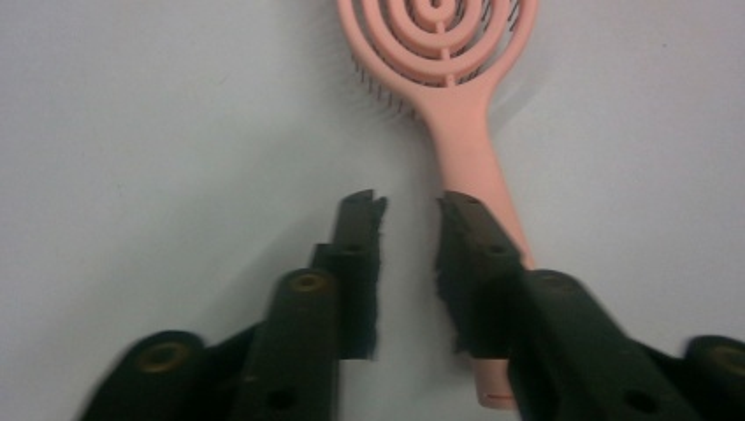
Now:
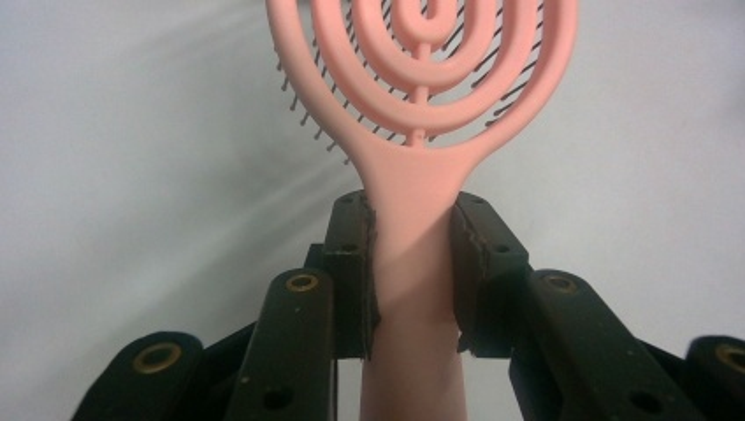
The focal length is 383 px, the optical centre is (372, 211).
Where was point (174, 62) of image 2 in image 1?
out of view
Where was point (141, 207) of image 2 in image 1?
[262, 86]
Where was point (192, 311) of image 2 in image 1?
[328, 169]
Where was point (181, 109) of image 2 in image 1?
out of view
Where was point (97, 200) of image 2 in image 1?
[223, 86]
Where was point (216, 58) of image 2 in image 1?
out of view
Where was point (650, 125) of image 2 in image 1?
out of view
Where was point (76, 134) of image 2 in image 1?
[190, 30]
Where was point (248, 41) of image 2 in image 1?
out of view
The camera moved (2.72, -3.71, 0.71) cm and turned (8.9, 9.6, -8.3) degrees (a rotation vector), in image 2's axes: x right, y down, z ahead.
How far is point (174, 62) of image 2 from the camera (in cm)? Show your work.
Match in image 1: out of view, so can't triangulate
Estimated depth ≈ 18.6 cm
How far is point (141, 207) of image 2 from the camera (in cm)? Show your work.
Match in image 1: (262, 86)
Lens distortion: small
Without the rotation = (262, 86) rotated by (-8.9, -9.6, 8.3) degrees = (211, 124)
Parallax in y = 124 - 207 = -83 px
Pixels from centre = 124 - 211 = -87 px
Depth = (focal length * move down - pixels from centre * move ahead) / parallax = (383 * (-3.71) - (-87) * 0.71) / (-83) = (-1420.93 - (-61.77)) / (-83) = -1359.16 / (-83) = 16.4 cm
